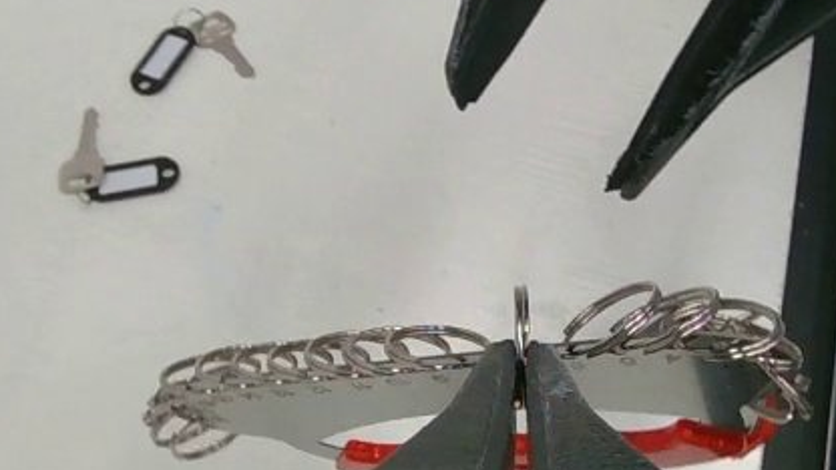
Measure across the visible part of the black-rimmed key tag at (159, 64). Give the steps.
Physical size ≈ 4.6 cm
Opposite edges: (139, 93), (185, 29)
Apparent size = √((185 − 139)² + (93 − 29)²) = 79 px
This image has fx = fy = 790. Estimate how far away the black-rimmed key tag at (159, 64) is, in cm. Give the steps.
Distance from the camera = focal length × physical size ÷ apparent size = 790 × 4.6 ÷ 79 = 46.0 cm
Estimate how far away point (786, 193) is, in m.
0.437
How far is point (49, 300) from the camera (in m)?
0.388
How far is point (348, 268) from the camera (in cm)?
40.4
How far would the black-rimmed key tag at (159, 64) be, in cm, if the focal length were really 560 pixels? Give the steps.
Distance from the camera = focal length × physical size ÷ apparent size = 560 × 4.6 ÷ 79 = 32.6 cm
